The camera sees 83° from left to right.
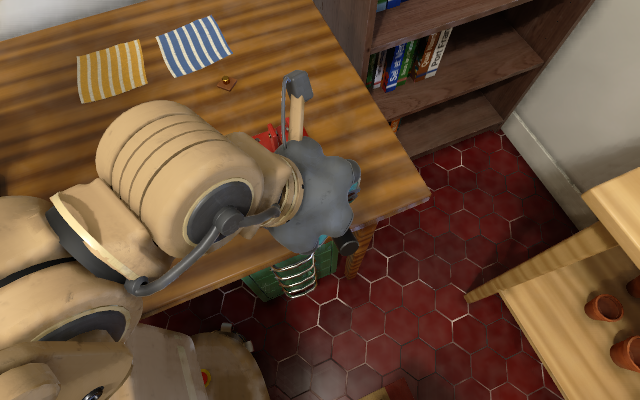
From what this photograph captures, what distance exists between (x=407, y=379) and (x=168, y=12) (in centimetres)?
122.8

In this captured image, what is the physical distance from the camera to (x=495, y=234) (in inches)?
54.16

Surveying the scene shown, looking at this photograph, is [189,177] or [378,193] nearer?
[189,177]

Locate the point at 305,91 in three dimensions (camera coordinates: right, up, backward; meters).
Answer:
(-0.013, 0.097, -0.326)

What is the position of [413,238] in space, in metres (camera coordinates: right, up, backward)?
(0.353, -0.145, -1.373)

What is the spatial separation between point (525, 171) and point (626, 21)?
2.046 feet

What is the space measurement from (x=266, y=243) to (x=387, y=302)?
82.1 centimetres

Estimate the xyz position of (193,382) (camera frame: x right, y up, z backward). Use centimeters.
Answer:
(-21.4, -30.9, -61.6)

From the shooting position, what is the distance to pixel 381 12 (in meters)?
0.868

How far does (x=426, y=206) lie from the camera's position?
56.17 inches

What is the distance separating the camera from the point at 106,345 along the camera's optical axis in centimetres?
15.8

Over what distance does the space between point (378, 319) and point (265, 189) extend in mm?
1125

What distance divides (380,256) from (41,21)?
1164 mm

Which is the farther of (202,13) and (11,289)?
(202,13)

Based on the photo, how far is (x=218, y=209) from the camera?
19.2 centimetres

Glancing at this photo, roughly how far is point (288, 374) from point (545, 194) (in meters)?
1.186

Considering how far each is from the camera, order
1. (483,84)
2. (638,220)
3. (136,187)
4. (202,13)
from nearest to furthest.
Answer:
(136,187), (638,220), (202,13), (483,84)

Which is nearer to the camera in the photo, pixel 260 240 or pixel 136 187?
pixel 136 187

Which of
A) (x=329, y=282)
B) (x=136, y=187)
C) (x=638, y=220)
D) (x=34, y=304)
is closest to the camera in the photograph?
(x=34, y=304)

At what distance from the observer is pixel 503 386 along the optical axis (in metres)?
1.165

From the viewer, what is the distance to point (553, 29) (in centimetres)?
113.3

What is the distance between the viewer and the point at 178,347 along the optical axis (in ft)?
2.006

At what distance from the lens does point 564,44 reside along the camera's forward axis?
46.04 inches
